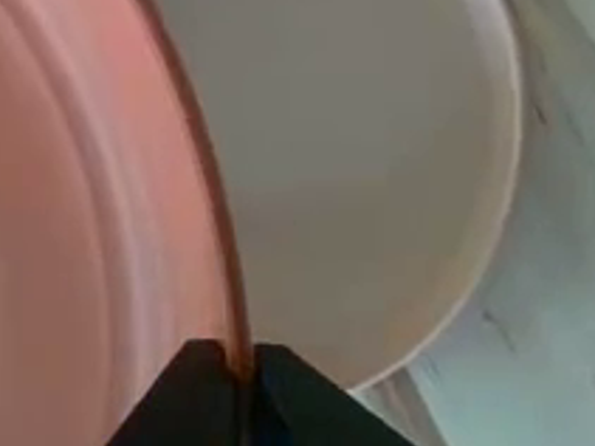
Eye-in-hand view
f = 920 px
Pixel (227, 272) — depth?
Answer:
11cm
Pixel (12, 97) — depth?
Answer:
13cm
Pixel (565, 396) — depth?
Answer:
28cm
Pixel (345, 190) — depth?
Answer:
31cm
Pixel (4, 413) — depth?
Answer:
14cm
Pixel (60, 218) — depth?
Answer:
13cm
